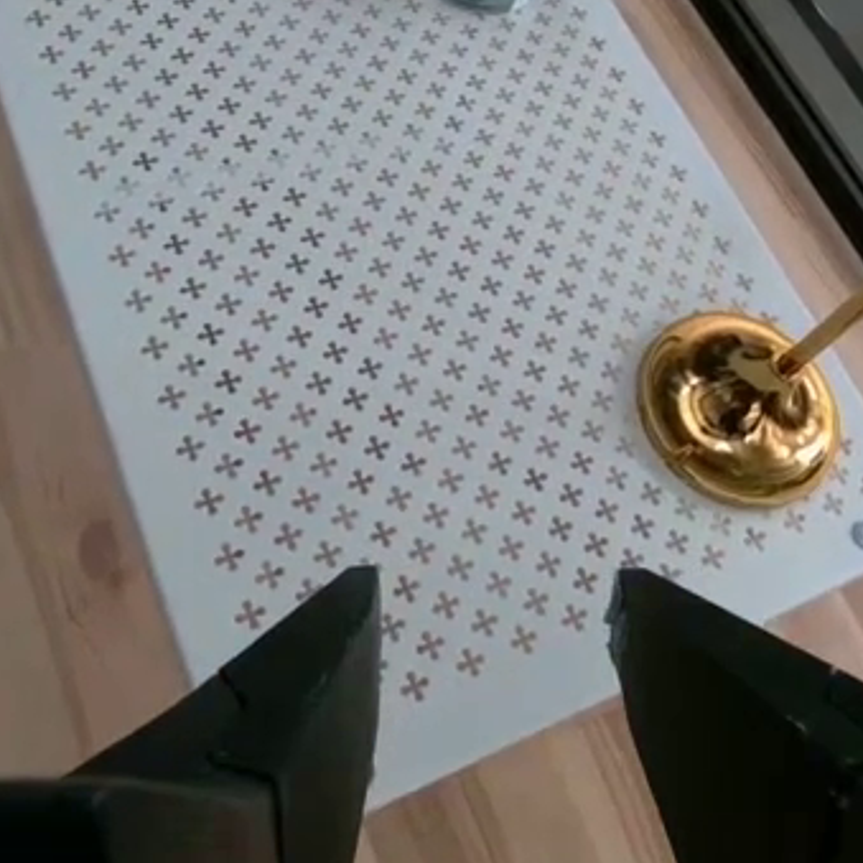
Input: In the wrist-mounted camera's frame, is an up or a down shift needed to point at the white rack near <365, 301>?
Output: Aiming the end effector at the white rack near <365, 301> requires, in the camera image, a move up.
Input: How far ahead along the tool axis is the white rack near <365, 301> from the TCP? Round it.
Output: The forward offset of the white rack near <365, 301> from the gripper's fingertips along the tool axis is 16 cm.
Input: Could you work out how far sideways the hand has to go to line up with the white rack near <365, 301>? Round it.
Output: The horizontal offset in the image from the tool tip to the white rack near <365, 301> is 3 cm left.
